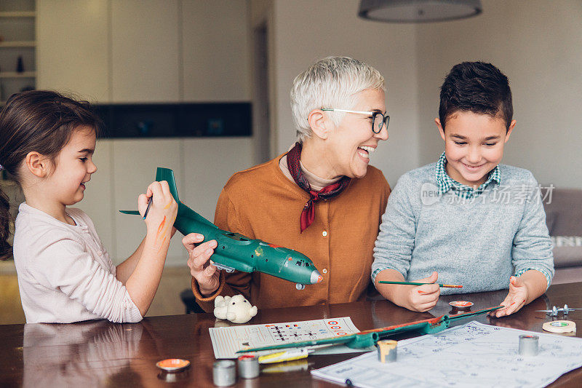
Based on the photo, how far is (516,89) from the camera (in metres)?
3.12

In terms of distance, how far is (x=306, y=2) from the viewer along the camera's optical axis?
15.0 ft

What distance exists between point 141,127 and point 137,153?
1.00 feet

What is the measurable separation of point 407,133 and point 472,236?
3.09 m

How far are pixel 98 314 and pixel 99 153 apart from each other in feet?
15.8

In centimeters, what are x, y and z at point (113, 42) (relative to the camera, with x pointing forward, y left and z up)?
(584, 183, 156)

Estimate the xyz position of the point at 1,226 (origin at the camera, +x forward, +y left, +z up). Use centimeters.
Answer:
(145, 74, -8)

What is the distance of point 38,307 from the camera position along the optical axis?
1.36 metres

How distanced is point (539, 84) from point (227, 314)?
235cm

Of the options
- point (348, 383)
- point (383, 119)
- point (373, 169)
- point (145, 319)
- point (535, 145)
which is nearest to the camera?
point (348, 383)

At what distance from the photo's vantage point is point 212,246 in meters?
1.36

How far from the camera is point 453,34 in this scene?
386 centimetres

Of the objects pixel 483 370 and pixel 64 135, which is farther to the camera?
pixel 64 135

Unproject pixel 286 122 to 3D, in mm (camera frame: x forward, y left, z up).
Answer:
(4688, 39, 589)

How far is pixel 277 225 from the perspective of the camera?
5.79ft

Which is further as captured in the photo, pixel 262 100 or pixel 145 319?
pixel 262 100

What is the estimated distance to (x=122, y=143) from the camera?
19.4 ft

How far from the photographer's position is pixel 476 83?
1.56 meters

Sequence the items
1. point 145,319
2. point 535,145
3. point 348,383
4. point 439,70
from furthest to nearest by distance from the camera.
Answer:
1. point 439,70
2. point 535,145
3. point 145,319
4. point 348,383

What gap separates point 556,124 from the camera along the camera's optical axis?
2.86m

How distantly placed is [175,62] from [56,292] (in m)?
4.93

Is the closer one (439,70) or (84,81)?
(439,70)

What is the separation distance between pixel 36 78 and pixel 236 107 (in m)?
2.07
